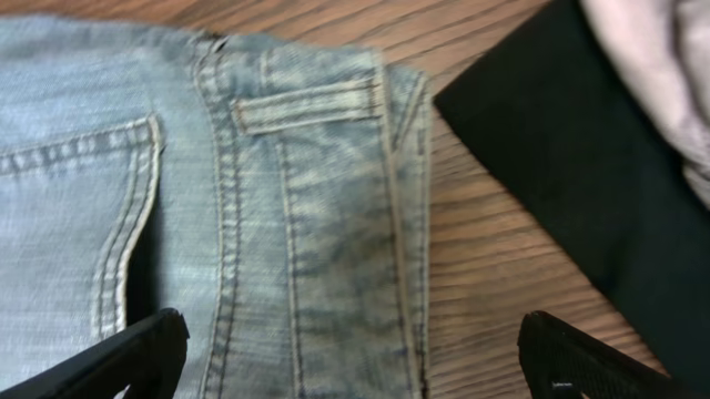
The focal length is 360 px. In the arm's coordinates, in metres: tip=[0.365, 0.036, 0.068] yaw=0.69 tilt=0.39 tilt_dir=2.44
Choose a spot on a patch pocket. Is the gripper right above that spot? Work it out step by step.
Patch pocket: at (80, 181)
Going straight down, the gripper lands at: (362, 270)
Gap right in the picture ≈ -0.140 m
Gap up in the picture ≈ 0.039 m
Picture right, in the arm's axes = (cos(yaw), sin(yaw)) = (cos(0.69), sin(0.69)) = (0.771, 0.637)
Picture up, in the arm's axes = (-sin(yaw), cos(yaw)) = (-0.637, 0.771)
Move = gap right * picture right + gap up * picture up = -0.140 * (0.771, 0.637) + 0.039 * (-0.637, 0.771) = (-0.133, -0.059) m
Target = tip + move = (0.365, 0.036) + (-0.133, -0.059) = (0.232, -0.023) m
Length of the move = sqrt((-0.133)^2 + (-0.059)^2) = 0.145 m
Lined up (within 0.02 m)? 0.145 >= 0.02, so no
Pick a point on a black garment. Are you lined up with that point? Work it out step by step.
Black garment: at (540, 111)
Going straight down, the gripper lands at: (362, 270)
Gap right in the picture ≈ 0.077 m
Gap up in the picture ≈ 0.070 m
Picture right, in the arm's axes = (cos(yaw), sin(yaw)) = (cos(0.69), sin(0.69)) = (0.771, 0.637)
Picture up, in the arm's axes = (-sin(yaw), cos(yaw)) = (-0.637, 0.771)
Move = gap right * picture right + gap up * picture up = 0.077 * (0.771, 0.637) + 0.070 * (-0.637, 0.771) = (0.015, 0.103) m
Target = tip + move = (0.365, 0.036) + (0.015, 0.103) = (0.380, 0.139) m
Length of the move = sqrt(0.015^2 + 0.103^2) = 0.104 m
Lined up (within 0.02 m)? 0.104 >= 0.02, so no
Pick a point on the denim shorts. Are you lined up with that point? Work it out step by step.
Denim shorts: at (220, 151)
Going straight down, the gripper lands at: (362, 270)
Gap right in the picture ≈ -0.067 m
Gap up in the picture ≈ 0.053 m
Picture right, in the arm's axes = (cos(yaw), sin(yaw)) = (cos(0.69), sin(0.69)) = (0.771, 0.637)
Picture up, in the arm's axes = (-sin(yaw), cos(yaw)) = (-0.637, 0.771)
Move = gap right * picture right + gap up * picture up = -0.067 * (0.771, 0.637) + 0.053 * (-0.637, 0.771) = (-0.085, -0.002) m
Target = tip + move = (0.365, 0.036) + (-0.085, -0.002) = (0.280, 0.034) m
Length of the move = sqrt((-0.085)^2 + (-0.002)^2) = 0.085 m
Lined up (within 0.02 m)? 0.085 >= 0.02, so no
